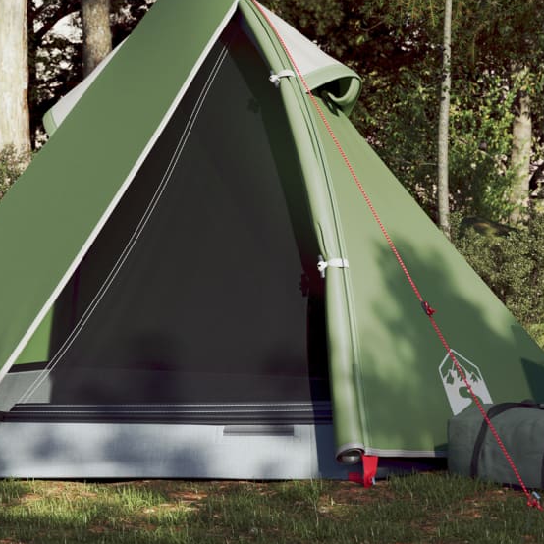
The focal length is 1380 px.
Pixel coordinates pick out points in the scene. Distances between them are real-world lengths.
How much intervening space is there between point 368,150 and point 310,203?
3.09 feet

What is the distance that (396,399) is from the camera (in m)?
6.21

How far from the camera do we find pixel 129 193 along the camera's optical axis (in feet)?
23.0

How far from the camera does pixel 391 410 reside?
20.3 feet

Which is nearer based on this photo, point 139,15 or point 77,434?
point 77,434

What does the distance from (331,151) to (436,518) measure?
6.58ft

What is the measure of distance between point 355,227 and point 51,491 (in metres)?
1.87

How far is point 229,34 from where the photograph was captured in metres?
6.82

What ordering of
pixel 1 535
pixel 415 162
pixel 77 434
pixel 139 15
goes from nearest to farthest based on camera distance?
pixel 1 535
pixel 77 434
pixel 415 162
pixel 139 15

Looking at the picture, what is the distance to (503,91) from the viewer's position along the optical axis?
23.2 metres

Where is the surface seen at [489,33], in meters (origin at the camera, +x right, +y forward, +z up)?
(2.61, 16.76, 2.86)

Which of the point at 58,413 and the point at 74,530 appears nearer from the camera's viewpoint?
the point at 74,530

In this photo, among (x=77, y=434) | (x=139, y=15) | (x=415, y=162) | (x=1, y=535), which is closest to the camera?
(x=1, y=535)

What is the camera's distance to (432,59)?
18.7m

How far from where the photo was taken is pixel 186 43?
6655 millimetres

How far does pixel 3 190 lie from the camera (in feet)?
42.6

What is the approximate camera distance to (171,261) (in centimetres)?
700

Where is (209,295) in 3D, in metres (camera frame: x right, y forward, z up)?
(-0.31, 6.93, -0.12)

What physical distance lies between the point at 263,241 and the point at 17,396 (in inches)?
56.8

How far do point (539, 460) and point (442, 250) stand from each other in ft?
4.70

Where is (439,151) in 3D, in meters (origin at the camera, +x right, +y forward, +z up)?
(1.59, 13.24, 1.14)

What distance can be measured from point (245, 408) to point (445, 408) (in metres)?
0.92

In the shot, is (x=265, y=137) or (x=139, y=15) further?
(x=139, y=15)
